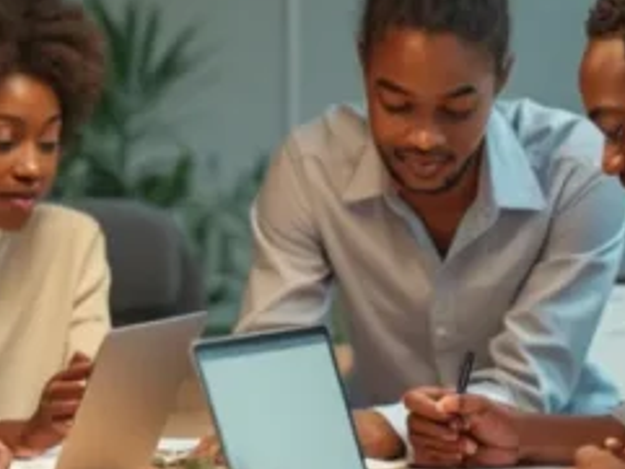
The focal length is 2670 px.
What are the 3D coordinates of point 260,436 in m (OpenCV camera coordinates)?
(-0.05, 0.20, 2.65)

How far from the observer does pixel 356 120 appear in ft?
12.1

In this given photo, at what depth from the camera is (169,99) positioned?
23.7ft

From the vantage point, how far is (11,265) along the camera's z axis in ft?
11.5

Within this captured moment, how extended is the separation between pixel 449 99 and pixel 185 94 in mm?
3824

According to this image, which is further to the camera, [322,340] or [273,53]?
[273,53]

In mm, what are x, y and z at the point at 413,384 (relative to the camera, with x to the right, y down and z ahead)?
(136, 203, 3607)

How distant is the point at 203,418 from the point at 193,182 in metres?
3.67

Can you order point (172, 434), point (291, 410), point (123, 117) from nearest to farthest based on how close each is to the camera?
point (291, 410)
point (172, 434)
point (123, 117)

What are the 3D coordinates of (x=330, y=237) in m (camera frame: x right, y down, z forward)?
(0.02, 0.00, 3.61)

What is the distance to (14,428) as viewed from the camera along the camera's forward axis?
308 centimetres

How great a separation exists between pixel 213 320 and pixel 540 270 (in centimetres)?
353

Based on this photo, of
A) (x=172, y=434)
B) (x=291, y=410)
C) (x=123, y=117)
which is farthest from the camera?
(x=123, y=117)

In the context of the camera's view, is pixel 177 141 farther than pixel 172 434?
Yes

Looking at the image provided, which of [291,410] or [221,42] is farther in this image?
[221,42]

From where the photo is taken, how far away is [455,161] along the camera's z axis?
137 inches

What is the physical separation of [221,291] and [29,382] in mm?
3493

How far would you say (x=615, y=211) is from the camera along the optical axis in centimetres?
354

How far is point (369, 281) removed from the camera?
3.60 m

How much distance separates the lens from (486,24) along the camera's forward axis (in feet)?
11.5

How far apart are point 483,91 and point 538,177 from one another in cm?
16

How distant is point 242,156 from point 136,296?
3.34 meters

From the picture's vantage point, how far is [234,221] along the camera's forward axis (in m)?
7.12
